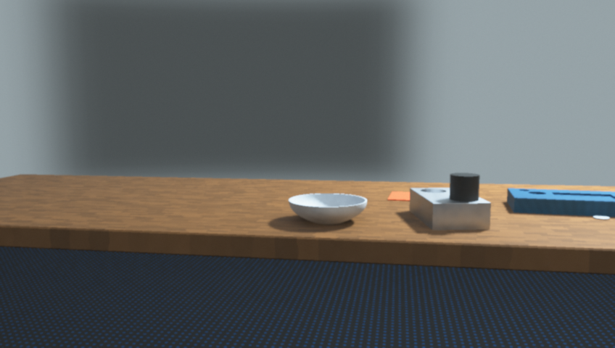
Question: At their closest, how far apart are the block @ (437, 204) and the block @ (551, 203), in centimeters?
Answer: 7.7

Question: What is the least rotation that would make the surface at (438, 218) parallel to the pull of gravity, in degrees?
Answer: 0

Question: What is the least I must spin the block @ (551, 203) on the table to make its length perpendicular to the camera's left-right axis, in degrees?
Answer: 75

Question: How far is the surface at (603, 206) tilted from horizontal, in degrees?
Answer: 90

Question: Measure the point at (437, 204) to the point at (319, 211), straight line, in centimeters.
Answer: 15.2

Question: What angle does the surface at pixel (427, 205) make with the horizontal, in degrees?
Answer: 89

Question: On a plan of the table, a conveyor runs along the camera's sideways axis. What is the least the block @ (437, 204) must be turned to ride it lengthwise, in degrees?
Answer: 88

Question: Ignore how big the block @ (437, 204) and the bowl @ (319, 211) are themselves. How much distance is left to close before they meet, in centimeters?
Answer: 7.6

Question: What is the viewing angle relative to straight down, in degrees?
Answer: 83

